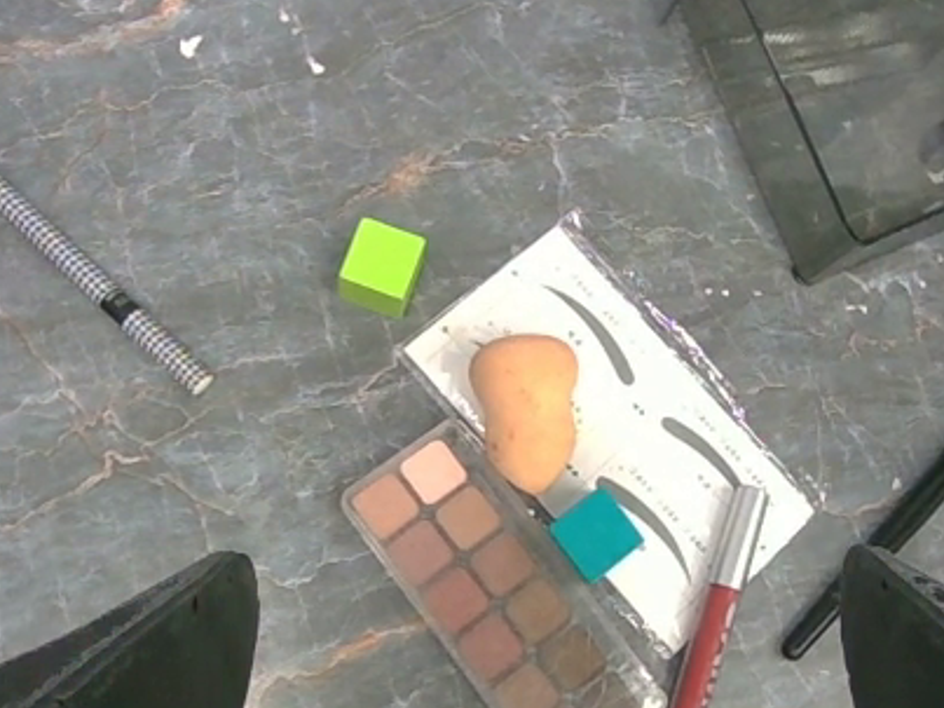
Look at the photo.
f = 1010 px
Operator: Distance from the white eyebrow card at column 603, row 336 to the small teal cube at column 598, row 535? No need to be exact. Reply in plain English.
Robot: The distance is about 84 millimetres.
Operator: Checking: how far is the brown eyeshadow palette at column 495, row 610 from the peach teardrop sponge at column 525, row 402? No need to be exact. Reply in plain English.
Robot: About 76 millimetres.
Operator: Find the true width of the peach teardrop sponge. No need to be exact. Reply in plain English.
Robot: Close to 34 millimetres.
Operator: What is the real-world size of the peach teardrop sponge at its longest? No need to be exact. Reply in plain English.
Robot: I make the peach teardrop sponge about 55 millimetres.
